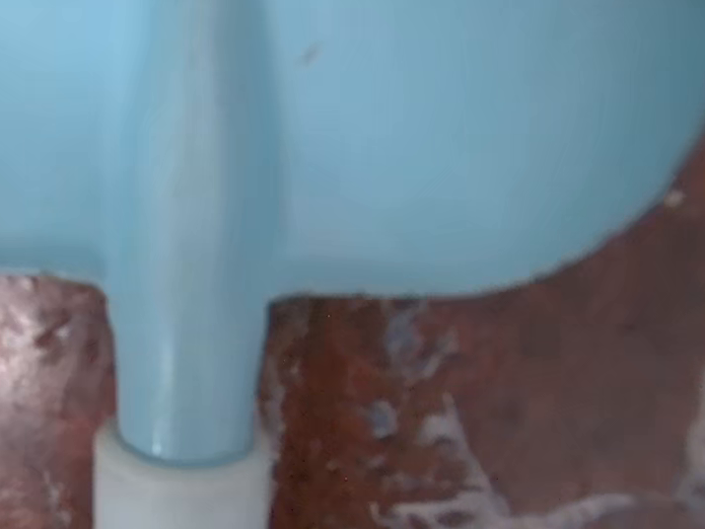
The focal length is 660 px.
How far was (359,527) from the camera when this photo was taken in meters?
0.081

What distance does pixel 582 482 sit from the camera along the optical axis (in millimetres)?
83

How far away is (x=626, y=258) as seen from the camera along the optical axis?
0.252 ft

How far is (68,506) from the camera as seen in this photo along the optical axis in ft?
0.241

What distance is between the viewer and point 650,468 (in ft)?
0.276

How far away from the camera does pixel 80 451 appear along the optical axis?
72 millimetres

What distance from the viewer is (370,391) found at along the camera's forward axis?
0.250 feet

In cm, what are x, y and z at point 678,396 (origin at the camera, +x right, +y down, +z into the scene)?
(3.3, 1.4, 8.2)

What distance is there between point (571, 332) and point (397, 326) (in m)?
0.018

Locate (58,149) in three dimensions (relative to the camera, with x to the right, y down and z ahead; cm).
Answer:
(-2.7, -1.0, 5.9)

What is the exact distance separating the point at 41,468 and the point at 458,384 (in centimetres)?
4.9

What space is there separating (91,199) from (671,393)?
0.210 feet

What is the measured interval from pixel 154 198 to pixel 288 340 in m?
0.022

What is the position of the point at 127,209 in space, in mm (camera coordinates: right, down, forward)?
(-21, -5, 60)

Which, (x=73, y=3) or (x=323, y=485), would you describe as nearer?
(x=73, y=3)

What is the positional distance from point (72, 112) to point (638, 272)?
57mm

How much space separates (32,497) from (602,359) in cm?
6.6

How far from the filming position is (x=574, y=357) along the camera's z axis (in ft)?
0.259

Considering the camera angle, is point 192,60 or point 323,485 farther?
point 323,485

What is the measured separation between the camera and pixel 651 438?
83 mm
